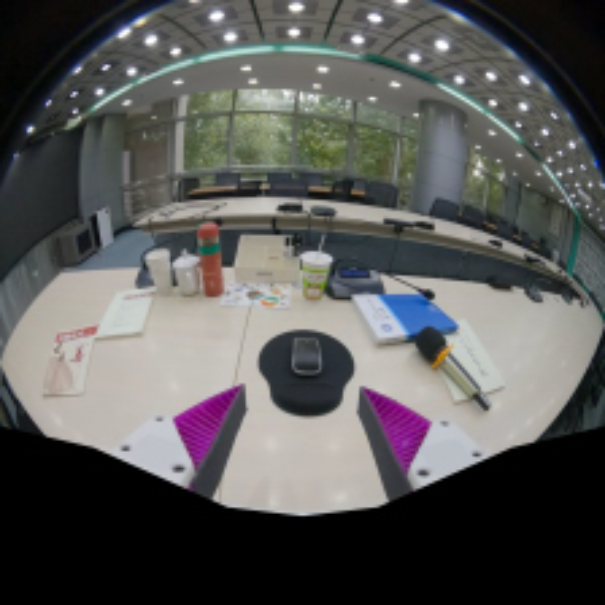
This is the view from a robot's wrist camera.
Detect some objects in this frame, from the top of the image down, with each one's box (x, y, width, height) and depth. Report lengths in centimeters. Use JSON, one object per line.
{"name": "red bottle", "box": [197, 221, 27, 76], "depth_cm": 62.1}
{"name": "beige box", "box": [235, 235, 65, 49], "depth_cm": 80.9}
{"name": "white cup", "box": [146, 248, 27, 49], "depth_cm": 61.9}
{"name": "white cup", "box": [300, 251, 32, 49], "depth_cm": 64.4}
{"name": "white cup", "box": [173, 251, 27, 46], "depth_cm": 63.9}
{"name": "sticker sheet", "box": [221, 284, 71, 24], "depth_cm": 72.4}
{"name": "white paper booklet", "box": [97, 289, 60, 49], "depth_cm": 56.8}
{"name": "blue folder", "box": [378, 294, 81, 46], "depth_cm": 66.9}
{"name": "white paper booklet", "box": [440, 319, 65, 83], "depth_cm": 56.3}
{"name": "black microphone", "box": [416, 327, 76, 84], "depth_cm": 49.9}
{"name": "black mouse pad", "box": [259, 330, 95, 86], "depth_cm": 42.4}
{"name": "computer mouse", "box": [292, 338, 29, 37], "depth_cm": 50.5}

